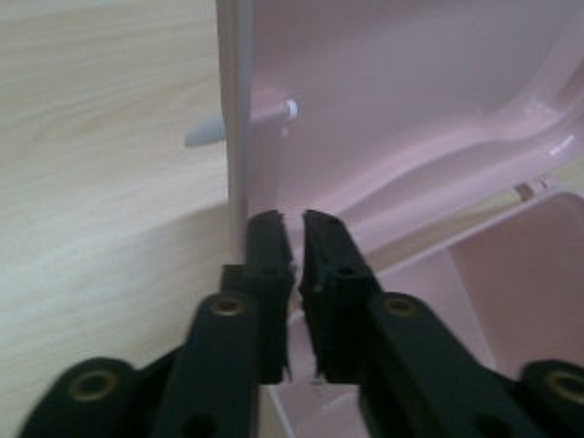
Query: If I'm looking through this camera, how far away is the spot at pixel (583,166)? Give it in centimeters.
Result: Around 43.7 cm.
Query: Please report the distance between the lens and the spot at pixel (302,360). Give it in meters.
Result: It's roughly 0.300 m from the lens.
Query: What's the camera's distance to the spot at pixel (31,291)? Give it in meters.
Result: Maybe 0.246 m.
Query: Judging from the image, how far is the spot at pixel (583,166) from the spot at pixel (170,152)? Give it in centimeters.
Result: Around 41.6 cm, point to point.
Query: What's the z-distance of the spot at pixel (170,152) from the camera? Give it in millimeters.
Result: I'd estimate 294 mm.
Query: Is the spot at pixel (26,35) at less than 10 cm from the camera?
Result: no
